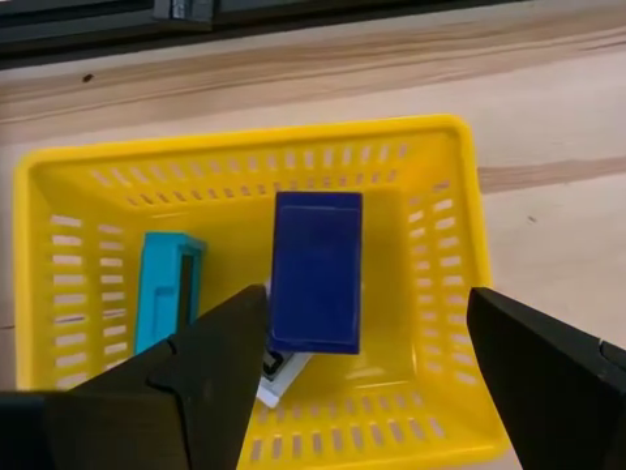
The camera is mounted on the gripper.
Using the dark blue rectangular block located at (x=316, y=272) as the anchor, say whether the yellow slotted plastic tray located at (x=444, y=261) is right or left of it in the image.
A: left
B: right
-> B
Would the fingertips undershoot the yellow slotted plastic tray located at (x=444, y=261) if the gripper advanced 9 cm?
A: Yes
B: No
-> B
